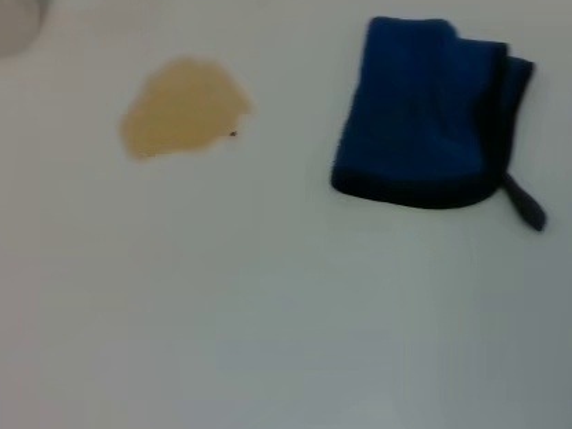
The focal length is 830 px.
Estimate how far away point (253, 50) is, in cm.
55.2
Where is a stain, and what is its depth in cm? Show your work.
Position in the image: (184, 107)
Opposite edges: (121, 136), (235, 82)
Span in pixels = √((235 - 121)² + (136 - 82)²) = 126 px
Real span ≈ 8.0 cm
Depth = focal length · real span / span in pixels = 830 · 8.0 / 126 = 52.7 cm
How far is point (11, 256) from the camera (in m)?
0.505
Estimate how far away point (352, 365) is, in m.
0.472
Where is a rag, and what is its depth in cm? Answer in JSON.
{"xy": [426, 134], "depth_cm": 51.4}
